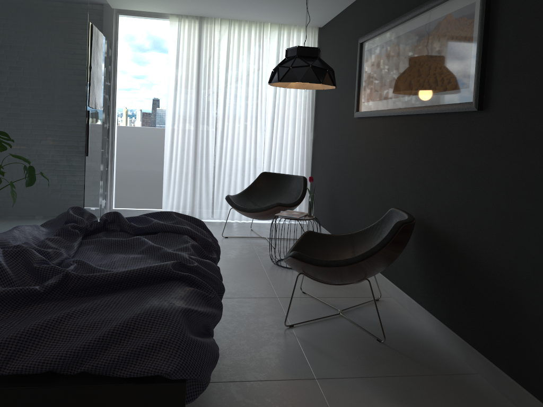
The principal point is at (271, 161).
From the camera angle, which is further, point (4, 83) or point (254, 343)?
point (4, 83)

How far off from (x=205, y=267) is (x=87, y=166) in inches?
110

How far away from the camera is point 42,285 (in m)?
1.83

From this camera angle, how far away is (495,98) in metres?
2.35

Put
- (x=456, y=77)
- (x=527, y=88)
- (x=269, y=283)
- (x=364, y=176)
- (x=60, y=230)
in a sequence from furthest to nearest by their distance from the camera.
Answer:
1. (x=364, y=176)
2. (x=269, y=283)
3. (x=456, y=77)
4. (x=60, y=230)
5. (x=527, y=88)

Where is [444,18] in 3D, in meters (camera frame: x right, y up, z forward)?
(1.06, 0.88, 2.86)

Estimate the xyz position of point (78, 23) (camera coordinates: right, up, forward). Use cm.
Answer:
(-181, 129, 438)

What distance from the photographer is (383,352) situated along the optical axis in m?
2.56

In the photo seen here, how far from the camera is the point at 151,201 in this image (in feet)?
19.2

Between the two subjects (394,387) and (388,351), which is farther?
(388,351)

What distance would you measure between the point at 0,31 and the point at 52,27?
0.45 metres

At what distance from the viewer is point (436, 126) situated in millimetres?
2922

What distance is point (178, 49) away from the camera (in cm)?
558

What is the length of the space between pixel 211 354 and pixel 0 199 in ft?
11.8

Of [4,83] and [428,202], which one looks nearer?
[428,202]

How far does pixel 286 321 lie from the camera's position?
2891 mm

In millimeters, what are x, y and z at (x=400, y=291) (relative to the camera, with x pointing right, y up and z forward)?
(906, -917, 3300)

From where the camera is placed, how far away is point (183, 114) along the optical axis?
5711 millimetres

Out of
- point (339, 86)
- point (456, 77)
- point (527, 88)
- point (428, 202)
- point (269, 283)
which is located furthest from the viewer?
point (339, 86)

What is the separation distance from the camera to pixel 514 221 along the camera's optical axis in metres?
2.18

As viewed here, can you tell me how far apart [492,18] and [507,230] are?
3.53ft

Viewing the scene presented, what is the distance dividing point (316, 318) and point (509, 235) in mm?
1282

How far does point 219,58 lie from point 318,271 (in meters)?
3.66
